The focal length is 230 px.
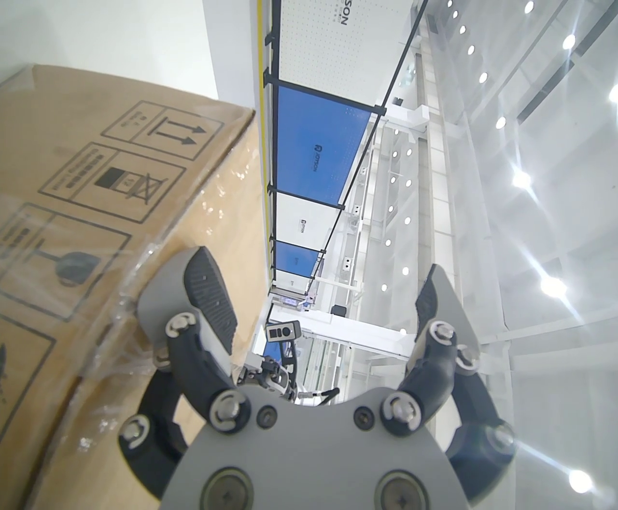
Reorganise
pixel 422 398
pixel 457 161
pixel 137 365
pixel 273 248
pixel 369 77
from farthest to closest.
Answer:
pixel 457 161
pixel 273 248
pixel 369 77
pixel 137 365
pixel 422 398

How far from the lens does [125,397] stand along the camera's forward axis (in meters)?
0.082

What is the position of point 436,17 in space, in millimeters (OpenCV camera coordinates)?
(4047, -8007, 7059)

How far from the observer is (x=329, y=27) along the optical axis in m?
1.689

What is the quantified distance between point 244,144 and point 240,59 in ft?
6.582

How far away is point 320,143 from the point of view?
255.2 cm

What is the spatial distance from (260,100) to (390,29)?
3.928ft

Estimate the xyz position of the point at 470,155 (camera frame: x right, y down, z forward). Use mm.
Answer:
(3784, -2435, 5488)

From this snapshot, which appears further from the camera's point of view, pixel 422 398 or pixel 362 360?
pixel 362 360

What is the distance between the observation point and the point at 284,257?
4.648m

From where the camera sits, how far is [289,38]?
1800 millimetres

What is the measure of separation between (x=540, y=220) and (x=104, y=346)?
208.52 inches

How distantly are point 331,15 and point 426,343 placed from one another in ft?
7.848

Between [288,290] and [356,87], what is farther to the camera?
[288,290]

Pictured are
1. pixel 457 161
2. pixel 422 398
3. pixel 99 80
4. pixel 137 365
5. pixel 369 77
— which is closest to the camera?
pixel 422 398

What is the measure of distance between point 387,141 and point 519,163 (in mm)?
4633

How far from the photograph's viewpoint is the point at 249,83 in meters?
1.807

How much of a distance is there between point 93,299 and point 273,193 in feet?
11.172

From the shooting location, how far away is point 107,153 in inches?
3.80

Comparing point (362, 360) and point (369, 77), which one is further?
point (362, 360)

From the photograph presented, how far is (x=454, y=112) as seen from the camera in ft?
19.501

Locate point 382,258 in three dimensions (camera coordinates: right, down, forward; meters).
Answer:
(2.038, 0.114, 7.039)

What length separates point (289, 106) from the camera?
7.491 feet
